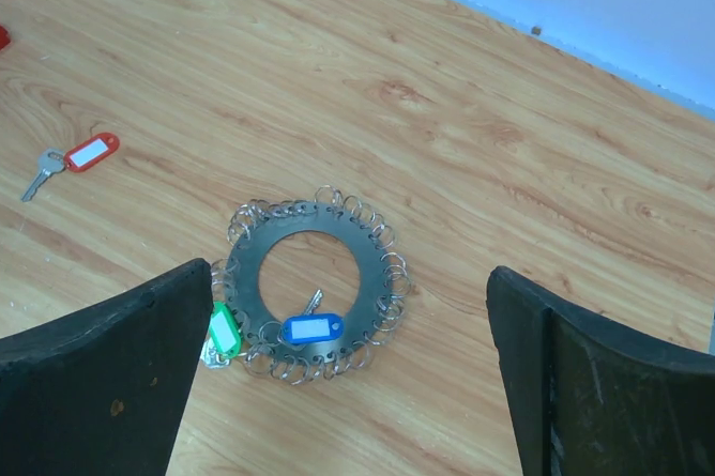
Suppose the red-tagged key at 102,144 gets nudged to the left in the picture; would it end up more centred?
Answer:
No
Using column numbers that increase to the right, is the column of the blue-tagged key at 306,328 the smaller number compared with the red-tagged key at 102,144?
Answer:
No
Scanning this photo from top to bottom, which do you reach first, the blue-tagged key at 306,328 or the red-tagged key at 102,144?
Answer:
The red-tagged key
